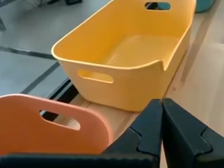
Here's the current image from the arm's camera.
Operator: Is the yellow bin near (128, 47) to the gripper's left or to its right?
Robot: left
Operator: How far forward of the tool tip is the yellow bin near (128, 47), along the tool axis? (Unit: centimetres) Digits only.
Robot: 29.0
